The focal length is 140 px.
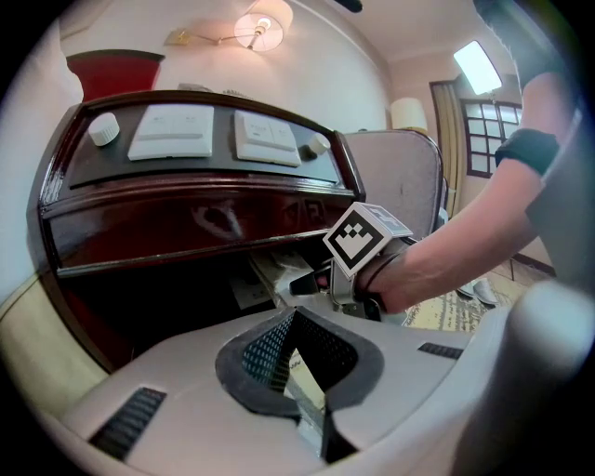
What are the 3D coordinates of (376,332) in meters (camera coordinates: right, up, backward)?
(0.046, -0.055, -0.063)

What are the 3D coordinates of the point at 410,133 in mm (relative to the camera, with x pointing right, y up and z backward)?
(418, 367, -355)

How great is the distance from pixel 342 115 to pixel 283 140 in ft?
3.64

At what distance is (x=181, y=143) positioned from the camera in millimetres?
103

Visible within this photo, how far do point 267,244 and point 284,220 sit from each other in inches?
1.47

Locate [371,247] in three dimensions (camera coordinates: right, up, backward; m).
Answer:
(0.079, -0.013, -0.134)

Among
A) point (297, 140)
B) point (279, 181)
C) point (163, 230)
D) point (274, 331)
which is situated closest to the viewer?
point (274, 331)

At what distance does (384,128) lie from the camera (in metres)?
1.27

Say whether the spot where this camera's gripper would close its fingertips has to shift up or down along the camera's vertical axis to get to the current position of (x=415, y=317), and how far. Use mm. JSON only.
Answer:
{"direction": "down", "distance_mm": 235}

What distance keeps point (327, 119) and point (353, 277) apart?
1065 mm

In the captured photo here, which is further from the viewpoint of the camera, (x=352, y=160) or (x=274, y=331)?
(x=352, y=160)

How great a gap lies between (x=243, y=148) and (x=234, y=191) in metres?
0.05

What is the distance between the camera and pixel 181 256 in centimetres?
11.8

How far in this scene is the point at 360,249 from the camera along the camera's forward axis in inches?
5.63

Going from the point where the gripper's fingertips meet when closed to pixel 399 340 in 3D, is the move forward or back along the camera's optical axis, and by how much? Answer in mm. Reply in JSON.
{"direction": "back", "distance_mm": 59}

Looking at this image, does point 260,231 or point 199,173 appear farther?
point 260,231

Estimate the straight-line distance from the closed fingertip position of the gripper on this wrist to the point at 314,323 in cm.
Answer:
2.9

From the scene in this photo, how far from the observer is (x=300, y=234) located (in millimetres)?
198

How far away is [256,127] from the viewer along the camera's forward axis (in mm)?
152

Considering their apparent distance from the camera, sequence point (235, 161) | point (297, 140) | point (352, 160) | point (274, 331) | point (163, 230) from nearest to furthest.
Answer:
1. point (274, 331)
2. point (163, 230)
3. point (235, 161)
4. point (297, 140)
5. point (352, 160)

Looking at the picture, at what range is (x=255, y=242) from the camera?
16.2 cm

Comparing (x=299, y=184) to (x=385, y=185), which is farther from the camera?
(x=385, y=185)

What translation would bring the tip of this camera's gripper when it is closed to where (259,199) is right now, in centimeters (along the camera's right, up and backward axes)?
(-4.7, 9.4, -4.4)

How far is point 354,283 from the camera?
15.2 cm

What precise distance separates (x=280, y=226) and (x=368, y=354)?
15.4 centimetres

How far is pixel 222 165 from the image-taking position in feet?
0.43

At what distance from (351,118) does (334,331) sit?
1.40 meters
